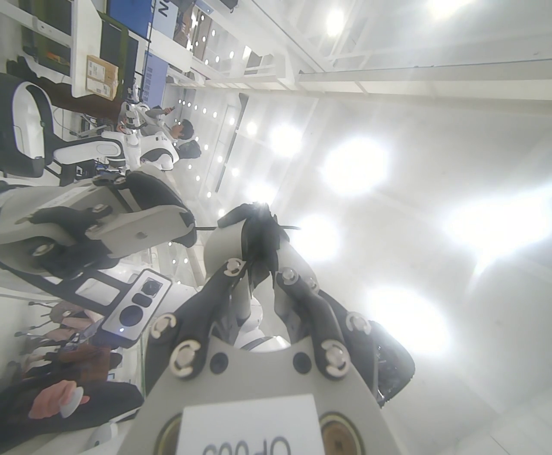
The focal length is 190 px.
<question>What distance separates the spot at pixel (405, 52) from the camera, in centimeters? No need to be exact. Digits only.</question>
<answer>350</answer>
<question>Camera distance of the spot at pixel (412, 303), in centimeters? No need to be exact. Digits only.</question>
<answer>333</answer>
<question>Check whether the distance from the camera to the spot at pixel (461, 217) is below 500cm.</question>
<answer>yes</answer>
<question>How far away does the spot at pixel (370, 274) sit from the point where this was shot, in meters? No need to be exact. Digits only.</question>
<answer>3.73</answer>
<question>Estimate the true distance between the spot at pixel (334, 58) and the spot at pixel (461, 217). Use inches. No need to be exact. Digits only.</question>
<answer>167</answer>
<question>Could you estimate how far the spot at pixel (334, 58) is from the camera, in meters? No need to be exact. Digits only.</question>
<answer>4.41</answer>
